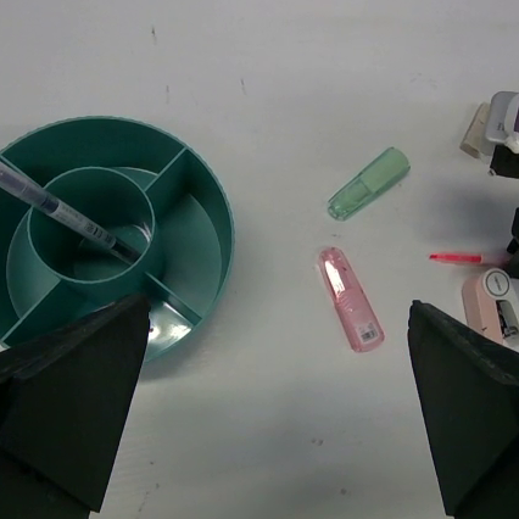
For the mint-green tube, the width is 1.0 in.
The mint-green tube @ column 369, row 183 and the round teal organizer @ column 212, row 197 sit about 5.9 in from each other.
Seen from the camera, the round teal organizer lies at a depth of 12.3 in.
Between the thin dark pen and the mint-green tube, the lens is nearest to the thin dark pen.
